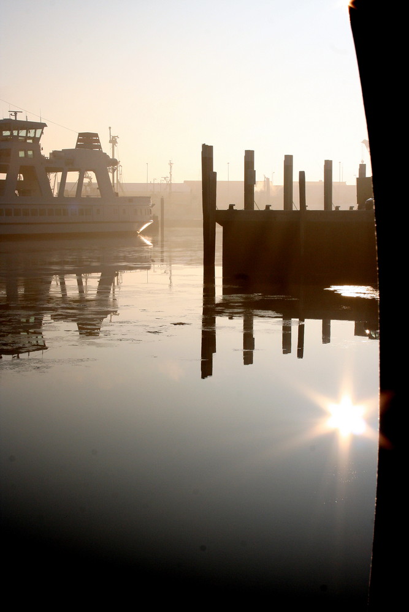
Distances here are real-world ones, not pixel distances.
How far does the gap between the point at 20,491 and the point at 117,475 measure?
69cm

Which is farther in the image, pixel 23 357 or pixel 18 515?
pixel 23 357

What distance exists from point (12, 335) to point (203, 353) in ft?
10.7

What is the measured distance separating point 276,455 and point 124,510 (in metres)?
1.47

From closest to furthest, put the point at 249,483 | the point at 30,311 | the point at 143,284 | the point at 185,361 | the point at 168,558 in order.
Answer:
the point at 168,558
the point at 249,483
the point at 185,361
the point at 30,311
the point at 143,284

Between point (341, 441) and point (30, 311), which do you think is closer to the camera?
point (341, 441)

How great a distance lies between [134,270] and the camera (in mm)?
25062

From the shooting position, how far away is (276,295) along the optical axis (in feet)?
54.1

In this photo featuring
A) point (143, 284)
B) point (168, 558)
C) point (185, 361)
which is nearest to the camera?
point (168, 558)

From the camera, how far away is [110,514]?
14.8 feet

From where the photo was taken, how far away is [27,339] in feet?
34.9

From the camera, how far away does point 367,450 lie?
5.72 meters

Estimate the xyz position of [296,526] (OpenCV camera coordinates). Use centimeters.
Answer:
(55, 132, 432)

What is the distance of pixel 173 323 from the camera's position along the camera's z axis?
12.4 meters

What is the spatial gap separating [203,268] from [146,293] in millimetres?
7843

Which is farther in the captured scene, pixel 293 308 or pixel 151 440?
pixel 293 308

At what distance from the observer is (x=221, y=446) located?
19.0ft

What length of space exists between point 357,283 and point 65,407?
45.2 ft

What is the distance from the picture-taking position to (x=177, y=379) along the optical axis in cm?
809

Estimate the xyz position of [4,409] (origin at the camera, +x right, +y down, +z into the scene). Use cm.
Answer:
(-190, 98, 688)

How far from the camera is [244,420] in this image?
648cm

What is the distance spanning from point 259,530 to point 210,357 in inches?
205

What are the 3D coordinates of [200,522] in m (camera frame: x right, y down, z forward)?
(-0.02, 1.32, 4.39)
